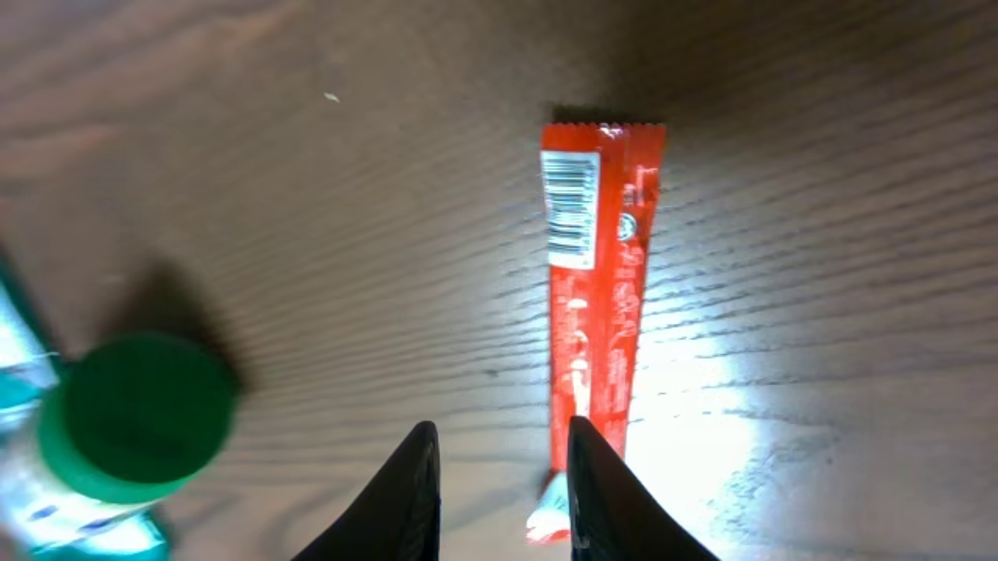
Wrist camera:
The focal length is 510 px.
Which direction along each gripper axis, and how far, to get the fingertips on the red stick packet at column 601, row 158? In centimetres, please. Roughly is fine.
You'd move 3 centimetres right, 4 centimetres up and 7 centimetres forward.

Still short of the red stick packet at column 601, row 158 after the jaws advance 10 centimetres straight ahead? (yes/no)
No.

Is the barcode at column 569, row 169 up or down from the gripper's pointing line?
To aim directly at the barcode at column 569, row 169, the end effector must shift, in its own frame, up.

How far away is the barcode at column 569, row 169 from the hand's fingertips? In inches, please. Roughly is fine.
Close to 3 inches.

